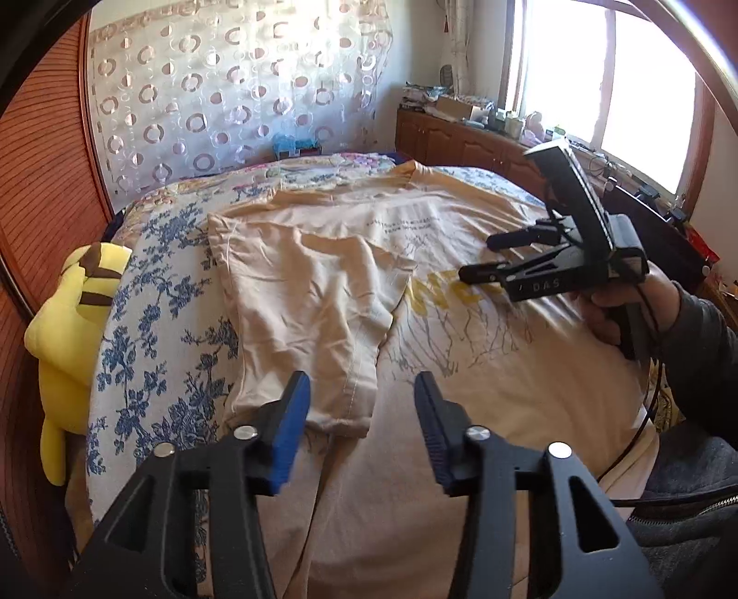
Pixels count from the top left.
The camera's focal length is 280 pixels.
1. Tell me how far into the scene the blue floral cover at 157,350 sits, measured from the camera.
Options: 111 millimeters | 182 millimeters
182 millimeters
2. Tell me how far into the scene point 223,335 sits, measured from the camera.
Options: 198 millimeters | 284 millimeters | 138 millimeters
198 millimeters
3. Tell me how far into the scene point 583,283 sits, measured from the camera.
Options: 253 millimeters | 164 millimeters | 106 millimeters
164 millimeters
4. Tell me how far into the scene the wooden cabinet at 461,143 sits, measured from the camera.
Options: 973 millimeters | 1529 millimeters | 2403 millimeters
1529 millimeters
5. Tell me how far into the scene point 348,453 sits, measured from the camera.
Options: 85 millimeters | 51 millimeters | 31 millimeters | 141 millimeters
141 millimeters
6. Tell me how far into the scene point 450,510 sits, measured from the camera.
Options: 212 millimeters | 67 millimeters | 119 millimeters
119 millimeters
